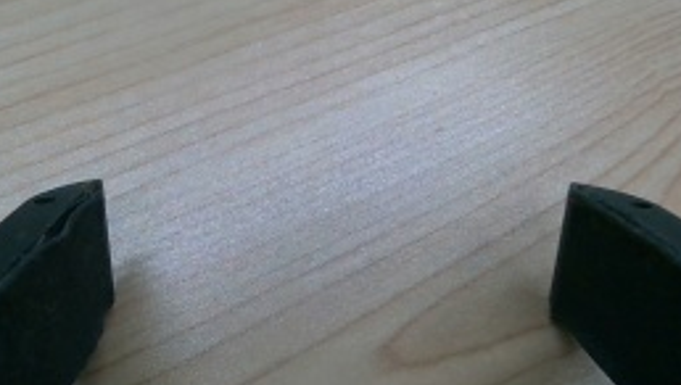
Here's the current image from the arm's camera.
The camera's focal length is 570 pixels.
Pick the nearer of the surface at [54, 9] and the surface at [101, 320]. surface at [101, 320]
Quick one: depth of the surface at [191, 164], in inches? 4.4
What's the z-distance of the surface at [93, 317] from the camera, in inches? 3.3
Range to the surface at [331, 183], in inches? 4.5
